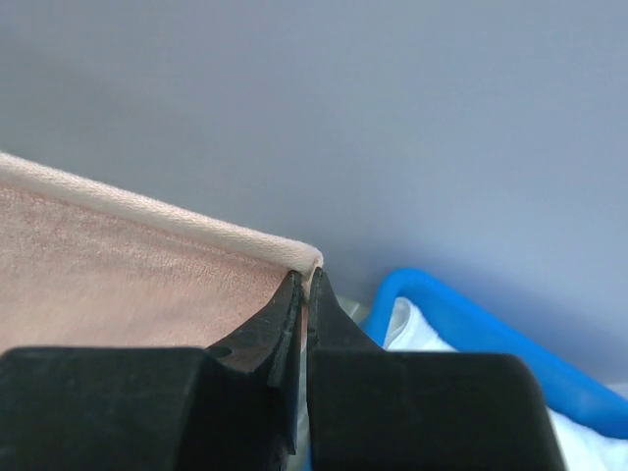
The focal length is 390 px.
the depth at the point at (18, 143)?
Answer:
0.354 m
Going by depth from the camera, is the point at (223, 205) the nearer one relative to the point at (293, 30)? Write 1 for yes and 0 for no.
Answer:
0
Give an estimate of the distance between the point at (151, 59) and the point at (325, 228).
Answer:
0.190 m
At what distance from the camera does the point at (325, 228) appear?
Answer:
0.354 m
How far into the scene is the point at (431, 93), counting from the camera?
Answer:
0.214 m
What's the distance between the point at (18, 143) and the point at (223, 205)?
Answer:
0.197 m
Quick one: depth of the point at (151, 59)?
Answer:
0.238 m
